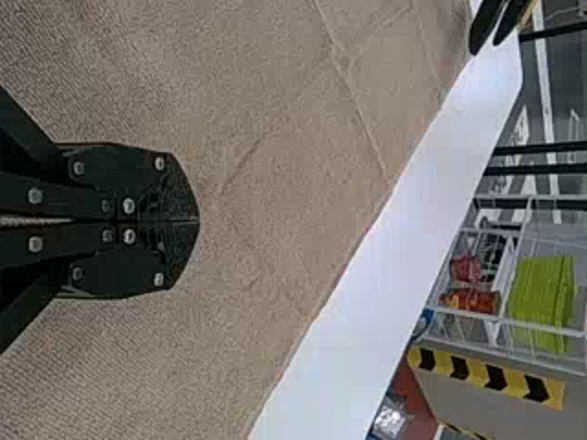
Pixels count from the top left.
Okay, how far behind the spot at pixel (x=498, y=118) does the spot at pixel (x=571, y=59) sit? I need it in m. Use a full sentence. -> In this image, the spot at pixel (x=571, y=59) is behind the spot at pixel (x=498, y=118) by roughly 5.83 m.
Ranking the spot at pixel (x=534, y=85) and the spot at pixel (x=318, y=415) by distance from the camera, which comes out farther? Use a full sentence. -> Depth comparison of the spot at pixel (x=534, y=85) and the spot at pixel (x=318, y=415): the farther is the spot at pixel (x=534, y=85).
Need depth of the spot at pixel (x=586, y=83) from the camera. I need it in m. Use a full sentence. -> Seen from the camera, the spot at pixel (x=586, y=83) lies at a depth of 7.93 m.
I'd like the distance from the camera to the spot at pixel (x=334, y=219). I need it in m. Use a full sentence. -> Along the camera's viewing axis, the spot at pixel (x=334, y=219) is 0.39 m out.
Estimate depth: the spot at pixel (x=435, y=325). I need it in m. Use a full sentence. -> The camera is separated from the spot at pixel (x=435, y=325) by 1.83 m.
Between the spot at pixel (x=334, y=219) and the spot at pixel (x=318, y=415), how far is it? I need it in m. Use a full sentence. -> The vector from the spot at pixel (x=318, y=415) to the spot at pixel (x=334, y=219) has a length of 0.19 m.
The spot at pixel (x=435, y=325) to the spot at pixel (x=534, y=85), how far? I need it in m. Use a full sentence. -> Going straight from the spot at pixel (x=435, y=325) to the spot at pixel (x=534, y=85) covers 4.12 m.
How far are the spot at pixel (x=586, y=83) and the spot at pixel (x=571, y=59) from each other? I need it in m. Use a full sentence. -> The segment joining the spot at pixel (x=586, y=83) and the spot at pixel (x=571, y=59) has a length of 1.87 m.
